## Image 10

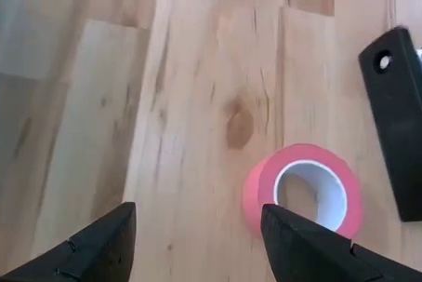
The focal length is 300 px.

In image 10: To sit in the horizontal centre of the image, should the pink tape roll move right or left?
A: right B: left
B
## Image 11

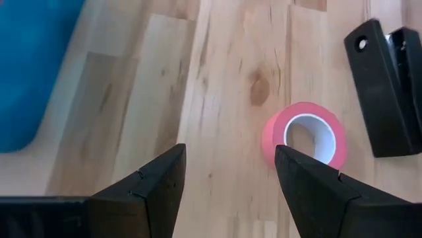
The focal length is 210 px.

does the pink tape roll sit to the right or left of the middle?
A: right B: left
A
